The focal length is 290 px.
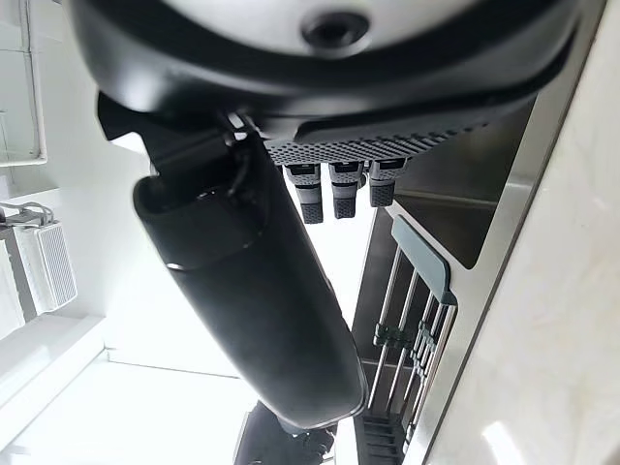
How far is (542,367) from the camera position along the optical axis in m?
0.149

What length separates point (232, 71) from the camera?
1.85 inches

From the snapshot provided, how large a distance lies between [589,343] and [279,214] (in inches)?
5.91

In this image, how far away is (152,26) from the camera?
4.2 cm

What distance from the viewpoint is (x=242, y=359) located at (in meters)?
0.077

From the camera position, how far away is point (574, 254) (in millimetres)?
141

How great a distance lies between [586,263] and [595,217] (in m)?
0.021

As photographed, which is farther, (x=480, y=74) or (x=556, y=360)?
(x=556, y=360)

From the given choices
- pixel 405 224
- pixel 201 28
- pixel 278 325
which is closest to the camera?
pixel 201 28

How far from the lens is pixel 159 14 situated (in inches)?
1.61

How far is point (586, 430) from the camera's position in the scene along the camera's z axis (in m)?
0.117

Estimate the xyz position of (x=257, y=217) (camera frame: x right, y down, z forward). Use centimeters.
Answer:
(-1.1, -0.5, 6.1)

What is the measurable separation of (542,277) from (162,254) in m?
0.186

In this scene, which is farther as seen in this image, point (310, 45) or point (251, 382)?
point (251, 382)

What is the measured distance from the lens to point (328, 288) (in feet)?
0.263

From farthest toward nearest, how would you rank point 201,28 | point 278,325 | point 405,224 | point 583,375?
point 405,224 > point 583,375 > point 278,325 > point 201,28

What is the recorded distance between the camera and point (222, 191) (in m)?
0.058

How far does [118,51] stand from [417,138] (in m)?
0.060

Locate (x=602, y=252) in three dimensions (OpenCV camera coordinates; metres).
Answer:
(0.128, 0.005, 0.127)

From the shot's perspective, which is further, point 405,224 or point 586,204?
point 405,224

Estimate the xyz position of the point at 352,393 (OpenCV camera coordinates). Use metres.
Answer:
(0.014, 0.051, 0.098)

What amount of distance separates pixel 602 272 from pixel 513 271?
57mm

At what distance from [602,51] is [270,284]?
0.199 m
